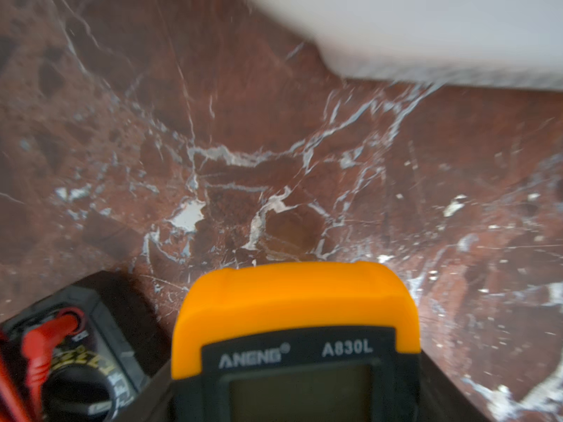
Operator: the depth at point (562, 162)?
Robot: 13.1 cm
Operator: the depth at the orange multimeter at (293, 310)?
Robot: 6.1 cm
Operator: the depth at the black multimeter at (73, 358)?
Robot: 12.2 cm
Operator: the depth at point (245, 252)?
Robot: 14.3 cm
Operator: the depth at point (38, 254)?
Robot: 14.8 cm
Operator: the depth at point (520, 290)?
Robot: 13.9 cm
